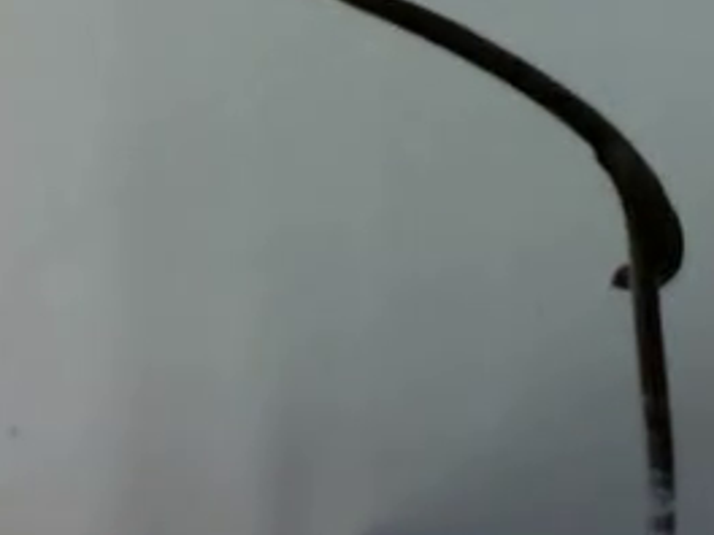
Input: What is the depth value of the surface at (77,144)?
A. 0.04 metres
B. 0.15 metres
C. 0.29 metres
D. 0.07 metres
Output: B. 0.15 metres
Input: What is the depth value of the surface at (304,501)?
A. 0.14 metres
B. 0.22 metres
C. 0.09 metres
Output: A. 0.14 metres
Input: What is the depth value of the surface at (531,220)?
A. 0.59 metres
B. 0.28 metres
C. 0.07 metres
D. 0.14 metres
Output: D. 0.14 metres
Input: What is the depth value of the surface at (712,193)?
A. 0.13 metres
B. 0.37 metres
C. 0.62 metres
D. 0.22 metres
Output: A. 0.13 metres
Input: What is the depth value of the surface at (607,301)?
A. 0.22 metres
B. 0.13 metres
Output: B. 0.13 metres
